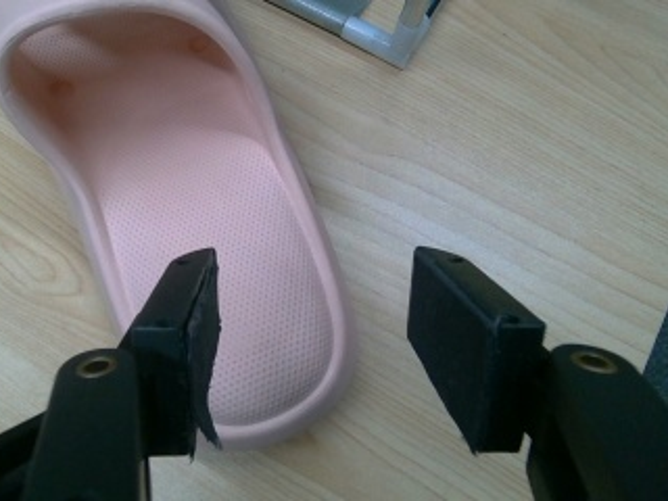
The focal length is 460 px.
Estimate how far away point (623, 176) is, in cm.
20.8
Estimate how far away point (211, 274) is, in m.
0.096
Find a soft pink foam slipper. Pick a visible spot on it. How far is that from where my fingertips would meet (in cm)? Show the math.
Where the fingertips would meet: at (312, 276), depth: about 11.2 cm
Soft pink foam slipper: at (132, 94), depth: about 20.0 cm
Forward = object depth - fingertip depth = 20.0 - 11.2 = 8.8 cm
Right of the fingertips: about -7.3 cm
Down from the fingertips: about -7.5 cm
Distance = sqrt(forward^2 + right^2 + down^2) = sqrt(8.8^2 + (-7.3)^2 + (-7.5)^2) = 13.7 cm
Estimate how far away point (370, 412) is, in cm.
18.2
